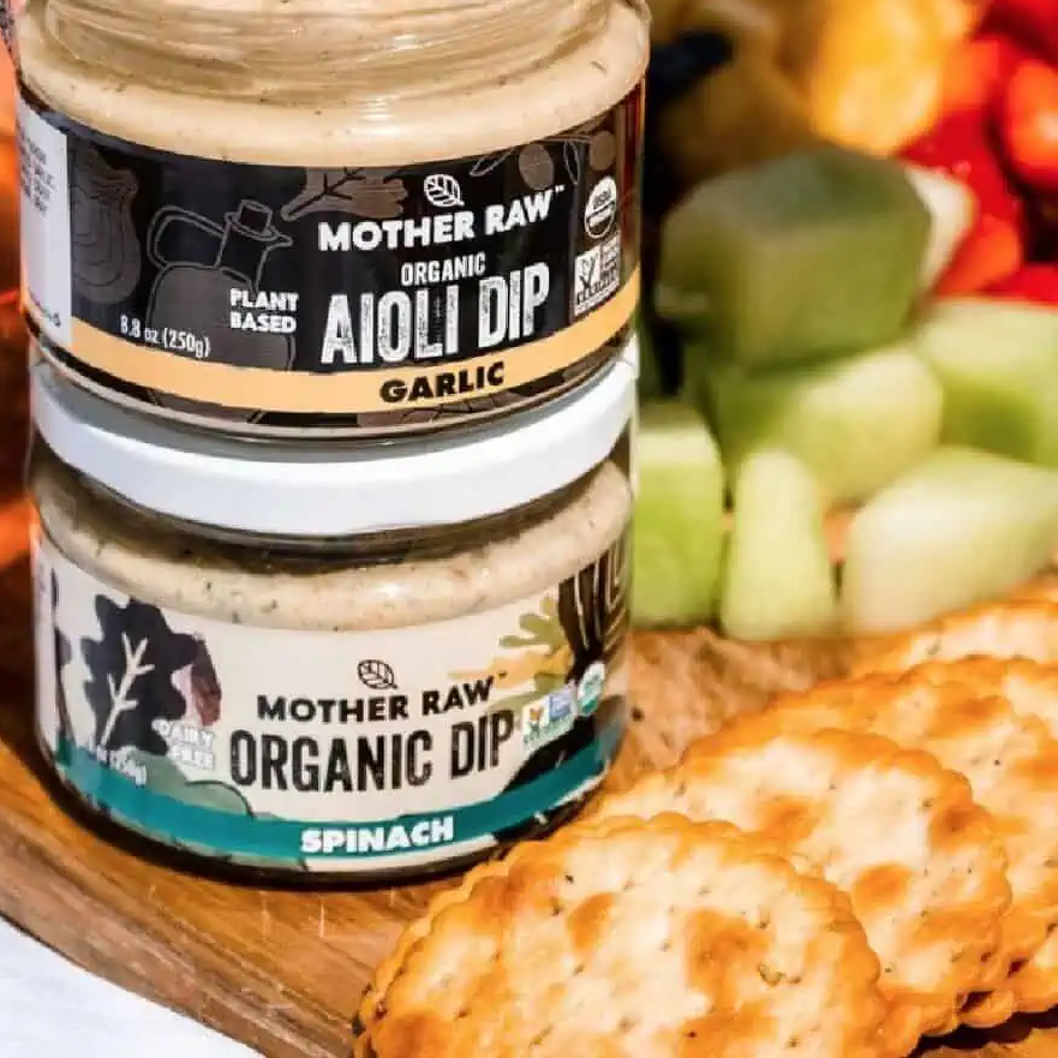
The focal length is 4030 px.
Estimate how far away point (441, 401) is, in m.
0.579
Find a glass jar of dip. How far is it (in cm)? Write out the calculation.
Location: (334, 124)
Edge pixels: (24, 238), (639, 9)
Size in pixels = √((639 − 24)² + (238 − 9)²) = 656 px
Physical size ≈ 9.4 cm
Depth = focal length × physical size ÷ size in pixels = 4030 × 9.4 ÷ 656 = 57.7 cm
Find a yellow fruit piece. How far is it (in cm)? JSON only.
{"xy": [868, 65], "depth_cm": 73.8}
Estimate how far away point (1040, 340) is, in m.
0.681
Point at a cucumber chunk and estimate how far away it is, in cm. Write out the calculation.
Location: (798, 257)
Edge pixels: (659, 291), (931, 228)
Size in pixels = √((931 − 659)² + (291 − 228)²) = 279 px
Physical size ≈ 4.7 cm
Depth = focal length × physical size ÷ size in pixels = 4030 × 4.7 ÷ 279 = 67.9 cm
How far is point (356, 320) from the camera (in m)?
0.571
